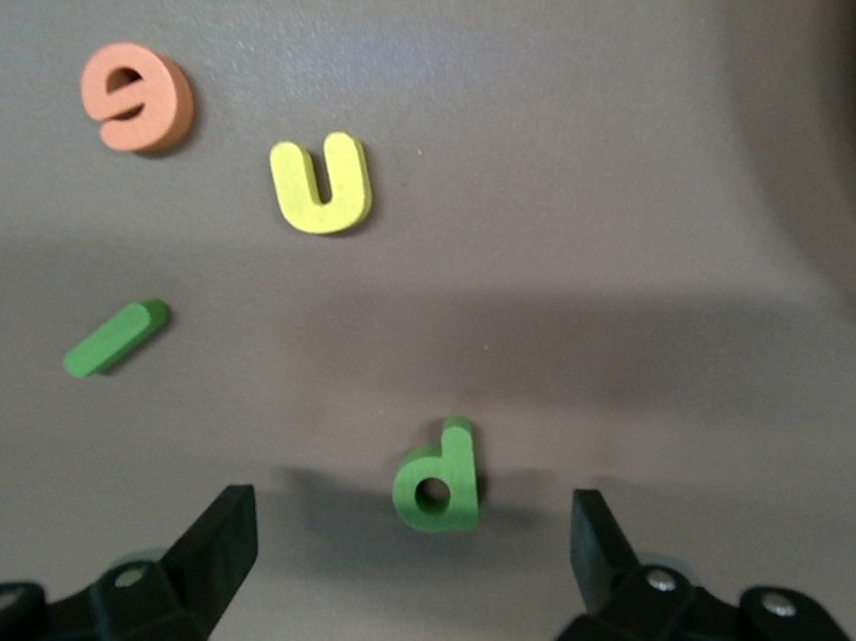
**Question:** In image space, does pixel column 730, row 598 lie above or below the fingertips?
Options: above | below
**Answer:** below

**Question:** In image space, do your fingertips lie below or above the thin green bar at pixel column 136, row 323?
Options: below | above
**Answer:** below

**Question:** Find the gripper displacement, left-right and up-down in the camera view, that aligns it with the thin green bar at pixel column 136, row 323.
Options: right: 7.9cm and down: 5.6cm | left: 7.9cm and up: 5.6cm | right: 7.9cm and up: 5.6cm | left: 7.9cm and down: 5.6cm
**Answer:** left: 7.9cm and up: 5.6cm

